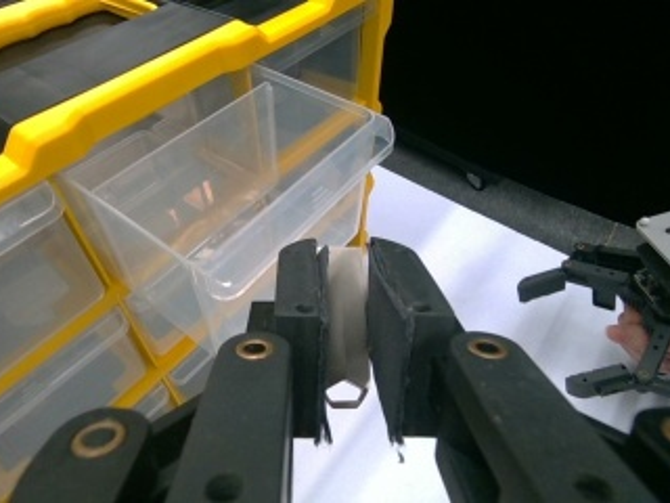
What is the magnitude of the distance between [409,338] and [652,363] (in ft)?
1.12

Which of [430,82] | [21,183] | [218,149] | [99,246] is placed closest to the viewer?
[21,183]

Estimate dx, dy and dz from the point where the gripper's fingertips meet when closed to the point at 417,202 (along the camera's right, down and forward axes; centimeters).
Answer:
(10.6, -7.2, 49.1)

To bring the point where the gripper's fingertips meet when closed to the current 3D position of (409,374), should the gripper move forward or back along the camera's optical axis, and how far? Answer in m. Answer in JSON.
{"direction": "back", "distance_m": 0.035}

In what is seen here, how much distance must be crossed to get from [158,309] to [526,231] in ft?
4.38

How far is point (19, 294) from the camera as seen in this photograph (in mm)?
195

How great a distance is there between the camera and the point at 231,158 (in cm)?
24.6

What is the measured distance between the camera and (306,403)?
82mm

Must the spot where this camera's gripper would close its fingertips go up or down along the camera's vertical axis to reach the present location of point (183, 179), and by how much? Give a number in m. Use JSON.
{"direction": "up", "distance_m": 0.044}

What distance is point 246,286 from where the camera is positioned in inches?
6.48

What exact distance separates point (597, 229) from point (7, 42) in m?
1.50

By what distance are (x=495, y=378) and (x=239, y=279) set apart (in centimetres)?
11.2

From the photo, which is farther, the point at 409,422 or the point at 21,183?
the point at 21,183

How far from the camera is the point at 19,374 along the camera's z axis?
21.1cm

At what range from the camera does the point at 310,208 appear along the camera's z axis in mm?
183

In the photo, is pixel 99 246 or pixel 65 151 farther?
pixel 99 246

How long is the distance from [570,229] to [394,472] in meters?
1.22

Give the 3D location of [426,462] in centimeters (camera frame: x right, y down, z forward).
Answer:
(7.7, 18.0, 39.4)

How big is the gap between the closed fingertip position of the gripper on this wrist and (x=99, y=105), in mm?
142

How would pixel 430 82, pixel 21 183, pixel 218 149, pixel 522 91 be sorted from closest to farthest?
pixel 21 183 → pixel 218 149 → pixel 522 91 → pixel 430 82

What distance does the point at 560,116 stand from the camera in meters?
1.24

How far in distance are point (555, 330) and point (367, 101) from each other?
0.31 metres

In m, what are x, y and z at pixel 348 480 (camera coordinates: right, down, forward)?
(0.010, 0.192, 0.381)

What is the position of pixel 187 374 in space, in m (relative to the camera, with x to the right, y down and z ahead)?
(-0.112, 0.093, 0.334)

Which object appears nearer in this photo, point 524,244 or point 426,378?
point 426,378

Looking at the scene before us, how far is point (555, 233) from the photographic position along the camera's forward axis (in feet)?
4.54

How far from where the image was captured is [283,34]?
25.2 cm
